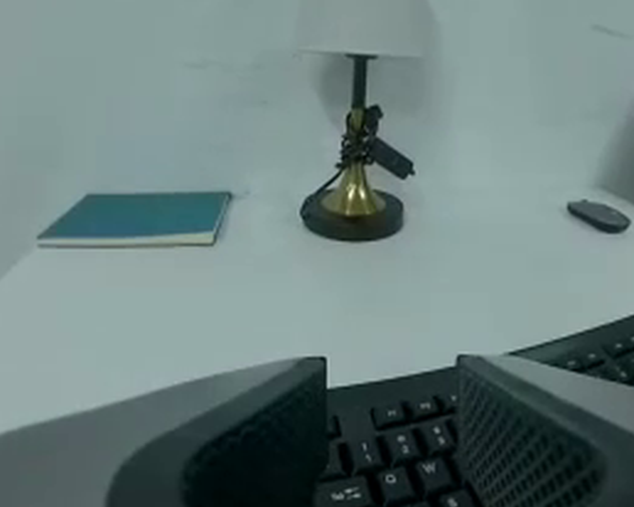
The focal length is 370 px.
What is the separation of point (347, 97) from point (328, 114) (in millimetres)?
37

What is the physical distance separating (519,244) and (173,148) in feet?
1.574

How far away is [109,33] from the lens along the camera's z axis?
43.2 cm

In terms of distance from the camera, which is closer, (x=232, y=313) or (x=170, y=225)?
(x=232, y=313)

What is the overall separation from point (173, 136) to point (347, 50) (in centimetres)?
29.7

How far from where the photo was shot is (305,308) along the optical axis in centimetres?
32.6

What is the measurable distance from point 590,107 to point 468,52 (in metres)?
0.279

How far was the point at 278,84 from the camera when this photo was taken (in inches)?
18.79

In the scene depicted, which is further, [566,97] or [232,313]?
[566,97]

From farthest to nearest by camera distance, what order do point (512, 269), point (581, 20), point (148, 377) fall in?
point (581, 20)
point (512, 269)
point (148, 377)

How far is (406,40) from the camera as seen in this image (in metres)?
0.317

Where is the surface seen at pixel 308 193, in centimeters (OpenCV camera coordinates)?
(-1.4, -8.8, 55.3)

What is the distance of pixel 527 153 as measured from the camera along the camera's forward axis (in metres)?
0.545

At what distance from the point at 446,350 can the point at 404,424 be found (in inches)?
3.92

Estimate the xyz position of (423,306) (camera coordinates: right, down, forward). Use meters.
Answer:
(0.092, 0.048, 0.320)

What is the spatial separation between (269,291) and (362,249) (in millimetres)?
118

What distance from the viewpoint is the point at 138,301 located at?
33.3 cm

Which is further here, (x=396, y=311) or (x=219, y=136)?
(x=219, y=136)

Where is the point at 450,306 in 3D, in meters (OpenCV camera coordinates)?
(0.116, 0.050, 0.317)

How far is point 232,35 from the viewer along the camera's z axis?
1.454 feet

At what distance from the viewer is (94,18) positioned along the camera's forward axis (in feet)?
1.382

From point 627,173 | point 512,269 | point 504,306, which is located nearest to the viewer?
point 504,306

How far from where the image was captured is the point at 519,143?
536mm
